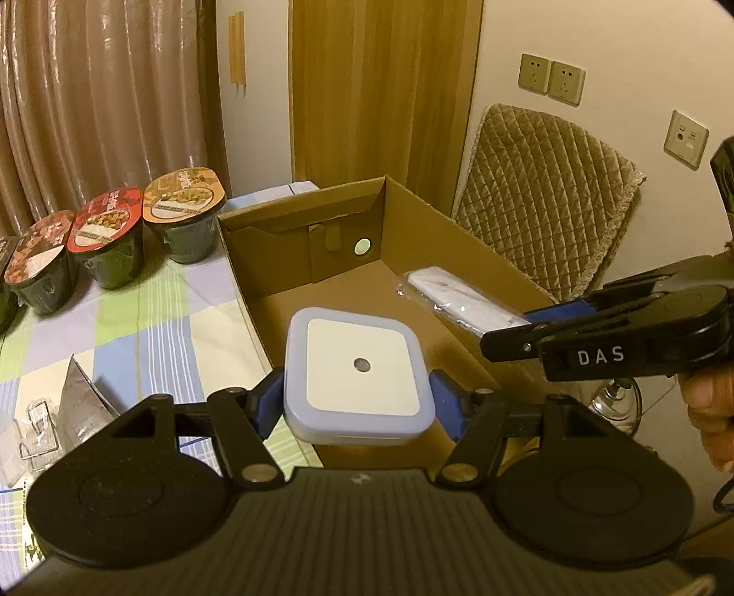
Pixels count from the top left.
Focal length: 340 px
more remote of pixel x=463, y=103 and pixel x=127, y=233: Pixel x=463, y=103.
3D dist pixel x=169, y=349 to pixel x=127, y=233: 6.9 in.
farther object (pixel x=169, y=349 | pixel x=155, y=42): Pixel x=155, y=42.
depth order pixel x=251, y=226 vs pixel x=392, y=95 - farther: Pixel x=392, y=95.
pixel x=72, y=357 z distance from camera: 10.4 in.
